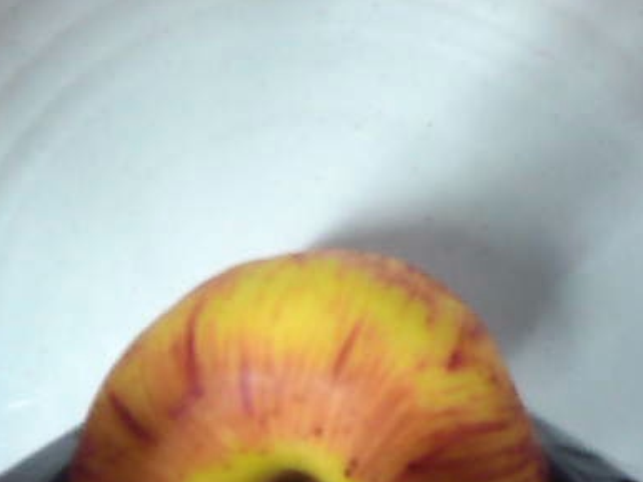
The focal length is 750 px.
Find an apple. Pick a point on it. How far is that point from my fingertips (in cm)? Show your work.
Where the fingertips would meet: at (314, 429), depth ≈ 13.4 cm
Apple: at (310, 449), depth ≈ 8.7 cm
Forward = object depth - fingertip depth = 8.7 - 13.4 = -4.7 cm
Right of the fingertips ≈ 0.0 cm
Down from the fingertips ≈ -0.7 cm
Distance = √(forward² + right² + down²) = √((-4.7)² + 0.0² + (-0.7)²) = 4.8 cm
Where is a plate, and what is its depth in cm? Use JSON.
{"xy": [492, 85], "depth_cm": 14.9}
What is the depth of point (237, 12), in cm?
14.7
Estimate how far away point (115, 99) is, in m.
0.149
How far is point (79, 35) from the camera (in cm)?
14.1
